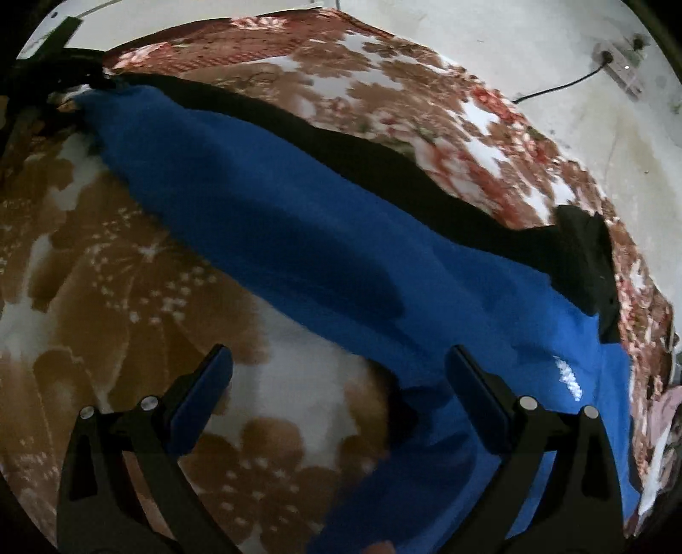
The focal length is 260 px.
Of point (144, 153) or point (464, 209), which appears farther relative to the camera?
point (464, 209)

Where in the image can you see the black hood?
[584,255]

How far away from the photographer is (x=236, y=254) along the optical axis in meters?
0.144

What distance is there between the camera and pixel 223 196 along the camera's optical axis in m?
0.145

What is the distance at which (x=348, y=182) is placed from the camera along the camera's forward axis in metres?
0.185

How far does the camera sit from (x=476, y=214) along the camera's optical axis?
229mm

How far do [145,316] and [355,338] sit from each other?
121 millimetres

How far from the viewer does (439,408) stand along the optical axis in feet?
0.434

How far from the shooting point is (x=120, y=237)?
129mm

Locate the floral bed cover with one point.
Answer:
(106,272)

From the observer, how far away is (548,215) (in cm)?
34.0

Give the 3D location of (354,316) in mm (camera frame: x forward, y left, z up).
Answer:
(145, -7, -23)

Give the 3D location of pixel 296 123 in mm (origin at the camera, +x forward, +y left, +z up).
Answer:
(224, 44, 149)

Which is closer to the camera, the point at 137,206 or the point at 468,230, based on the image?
the point at 137,206

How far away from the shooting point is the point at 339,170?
0.198m

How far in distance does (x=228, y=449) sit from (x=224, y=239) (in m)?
0.117

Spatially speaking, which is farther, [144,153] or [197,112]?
[197,112]

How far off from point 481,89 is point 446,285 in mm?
662

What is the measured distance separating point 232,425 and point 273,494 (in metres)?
0.043
